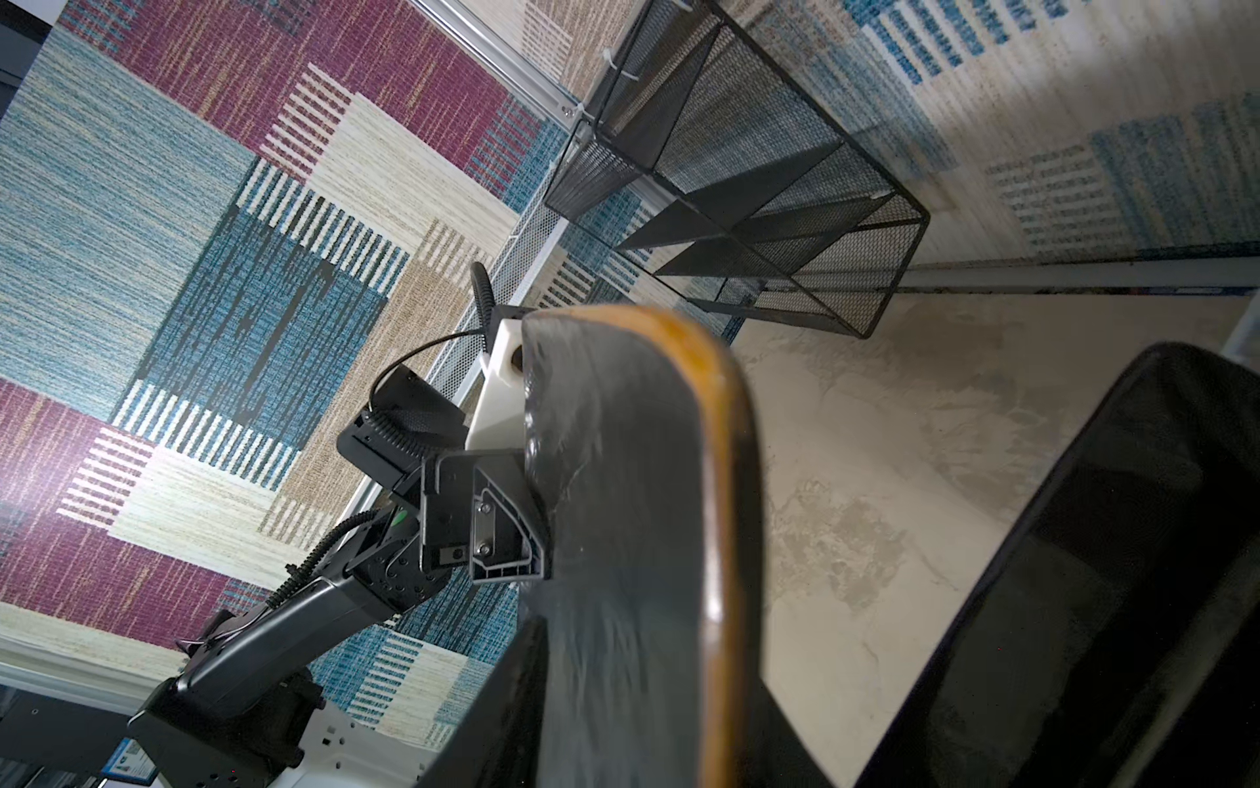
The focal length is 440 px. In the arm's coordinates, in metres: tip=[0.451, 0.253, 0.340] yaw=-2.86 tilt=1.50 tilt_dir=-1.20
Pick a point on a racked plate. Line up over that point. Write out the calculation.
Racked plate: at (1091, 580)
Where the gripper would land: (917, 778)
Error right in the picture ≈ 0.068 m
Error up in the picture ≈ 0.028 m
Picture right, in the arm's axes = (cos(yaw), sin(yaw)) = (cos(-2.86), sin(-2.86)) = (-0.961, -0.278)
Picture up, in the arm's axes = (-sin(yaw), cos(yaw)) = (0.278, -0.961)
Move = error right × picture right + error up × picture up = 0.068 × (-0.961, -0.278) + 0.028 × (0.278, -0.961) = (-0.058, -0.046) m
New position = tip + move = (0.451, 0.253) + (-0.058, -0.046) = (0.393, 0.207) m
Distance to move = √((-0.058)² + (-0.046)²) = 0.074 m
Lined up to begin with (within 0.02 m)? 0.074 ≥ 0.02, so no
